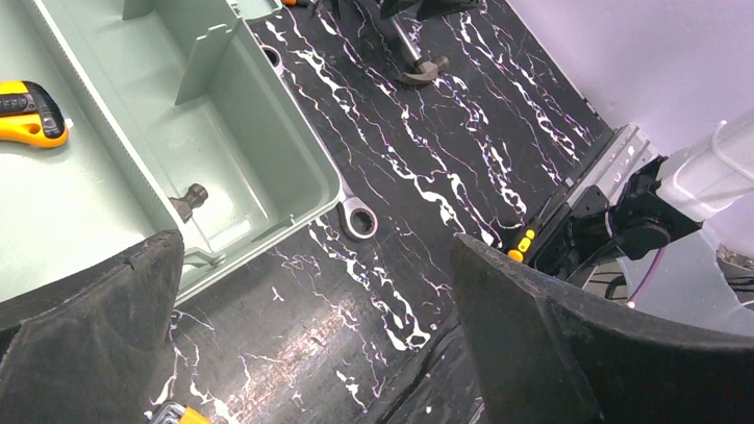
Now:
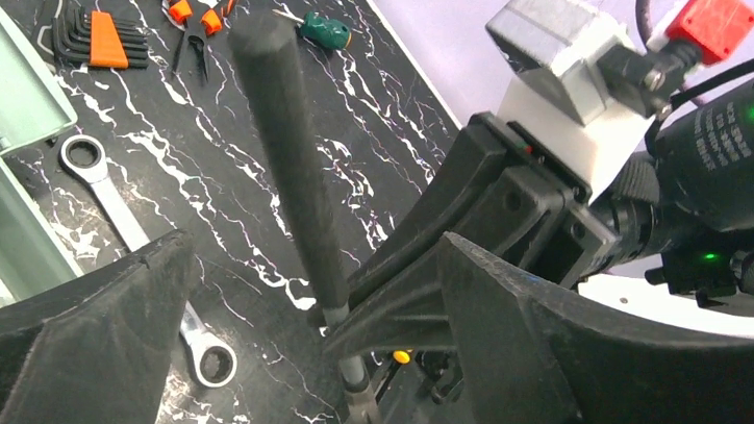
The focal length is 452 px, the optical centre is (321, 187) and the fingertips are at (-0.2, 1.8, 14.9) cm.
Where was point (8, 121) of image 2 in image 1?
[241, 4]
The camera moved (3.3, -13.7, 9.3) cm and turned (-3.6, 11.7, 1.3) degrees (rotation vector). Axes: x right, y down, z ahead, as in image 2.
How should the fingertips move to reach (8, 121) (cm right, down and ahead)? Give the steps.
Match in image 1: (241, 4)
Lens distortion: small
Corrected for the turn = (241, 4) rotated by (3.6, -11.7, -1.3) degrees = (132, -40)
Shift in y = -40 - 121 = -161 px
Pixels from centre = -40 - 187 = -227 px
Depth = (focal length × move down - pixels from centre × move ahead) / shift = (452 × (-13.7) - (-227) × 9.3) / (-161) = (-6192.4 - (-2111.1)) / (-161) = -4081.3 / (-161) = 25.3 cm
Right of the camera ≈ -17.7 cm
Down from the camera ≈ -3.8 cm
From the fingertips = (right, down, depth) - fingertips = (-17.7, -3.8, 25.3) - (-0.2, 1.8, 14.9) = (-17.5, -5.6, 10.4) cm
Between the fingers? no
